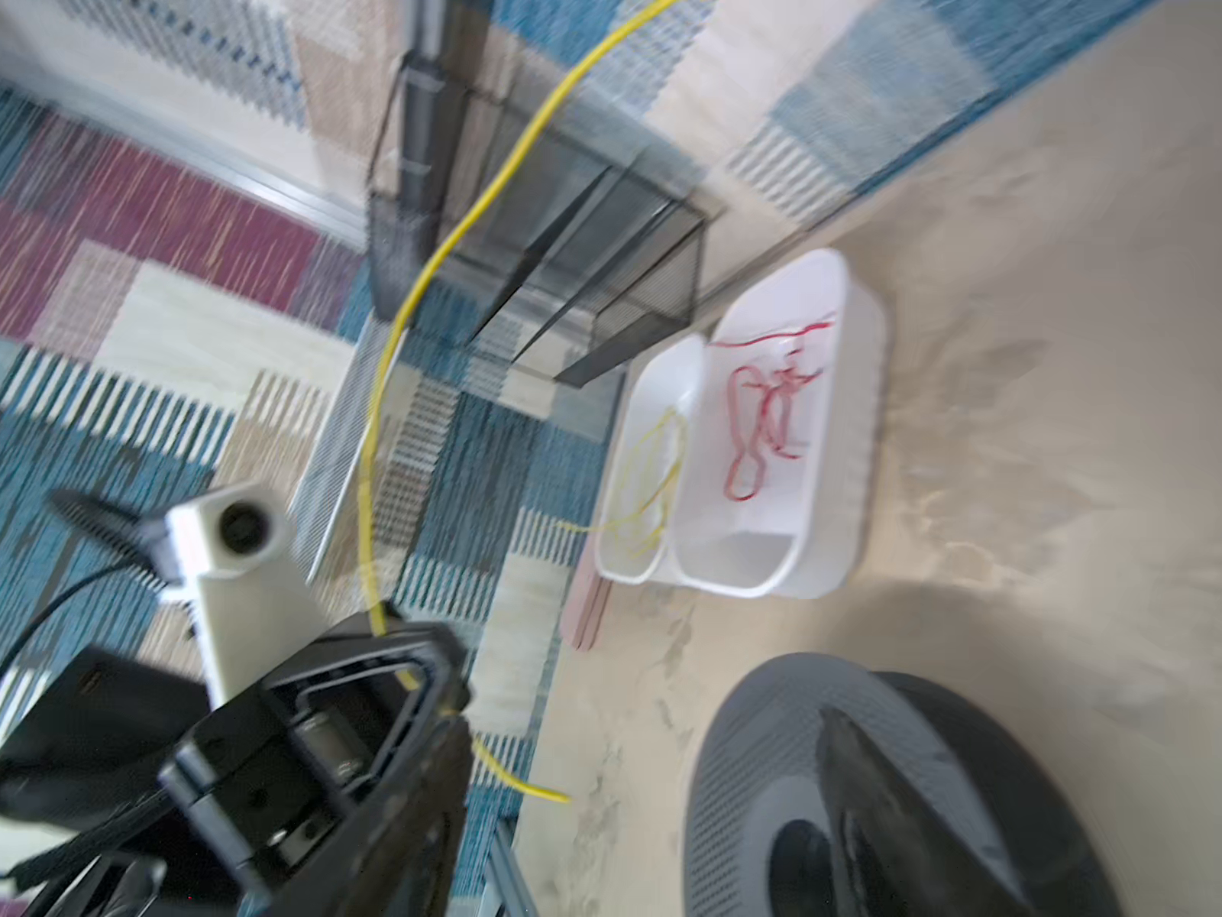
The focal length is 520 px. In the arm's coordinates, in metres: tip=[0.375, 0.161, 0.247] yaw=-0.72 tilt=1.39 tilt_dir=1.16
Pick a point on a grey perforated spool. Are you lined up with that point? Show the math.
Grey perforated spool: pixel (755, 781)
Spot straight below the gripper: (1201, 847)
Offset right in the image ≈ -0.154 m
Offset up in the image ≈ 0.042 m
Image right, in the arm's axes = (cos(yaw), sin(yaw)) = (cos(-0.72), sin(-0.72)) = (0.752, -0.659)
Image up, in the arm's axes = (-sin(yaw), cos(yaw)) = (0.659, 0.752)
Move = offset right × image right + offset up × image up = -0.154 × (0.752, -0.659) + 0.042 × (0.659, 0.752) = (-0.088, 0.133) m
Goal = tip + move = (0.375, 0.161) + (-0.088, 0.133) = (0.287, 0.294) m
Distance to move = √((-0.088)² + 0.133²) = 0.159 m
Lined up (within 0.02 m)? 0.159 ≥ 0.02, so no
